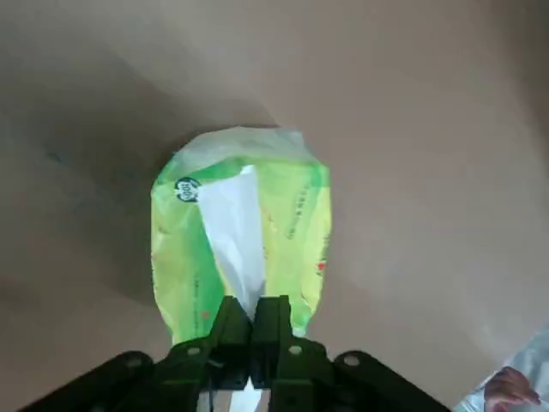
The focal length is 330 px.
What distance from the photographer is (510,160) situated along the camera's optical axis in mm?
297

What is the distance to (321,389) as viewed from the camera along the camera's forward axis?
3.55 inches

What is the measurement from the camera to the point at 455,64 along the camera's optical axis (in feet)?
0.788

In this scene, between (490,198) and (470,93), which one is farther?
(490,198)

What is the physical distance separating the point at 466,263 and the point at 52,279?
1.172ft

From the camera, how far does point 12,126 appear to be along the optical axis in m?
0.172

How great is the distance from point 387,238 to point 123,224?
0.207m

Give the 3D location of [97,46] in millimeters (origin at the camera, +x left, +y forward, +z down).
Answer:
(93, 170, -84)

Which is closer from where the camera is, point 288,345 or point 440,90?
point 288,345

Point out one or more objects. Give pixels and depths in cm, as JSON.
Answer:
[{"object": "pack", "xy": [242, 233], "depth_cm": 14.7}]

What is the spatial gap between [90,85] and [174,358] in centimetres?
15.2

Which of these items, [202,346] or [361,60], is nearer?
[202,346]

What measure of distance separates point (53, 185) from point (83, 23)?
89 mm

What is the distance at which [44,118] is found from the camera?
0.572ft

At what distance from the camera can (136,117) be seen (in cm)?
18.8

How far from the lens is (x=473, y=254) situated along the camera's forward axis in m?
0.332

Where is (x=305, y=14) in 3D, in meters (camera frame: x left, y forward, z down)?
(-0.017, 0.195, -0.116)

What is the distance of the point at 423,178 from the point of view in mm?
273
